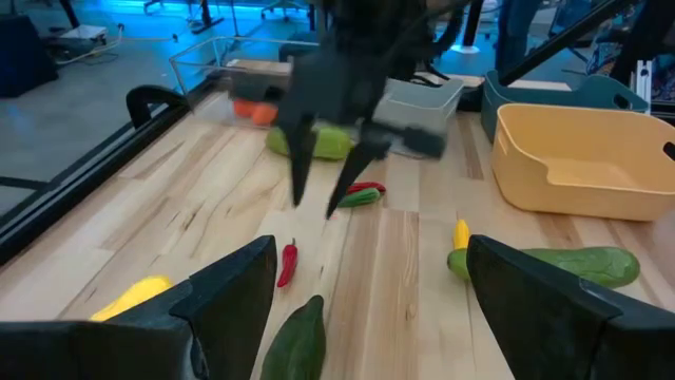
In the tool frame, the up-or-down offset from the tool line to the red chilli located at (289, 253) is 0.117 meters down.
In the left-right direction, the cucumber located at (603, 264) is displaced from the claw by 0.217 meters right.
The separation between the fingertips and the dark green vegetable located at (293, 358) measures 0.168 meters.
For the fingertips to be even with the cucumber located at (603, 264), the arm must advance 0.159 meters.
Going by the hand-eye camera, the hand must shift toward the cucumber located at (603, 264) down.
The side of the gripper that the red chilli located at (289, 253) is on is the left.
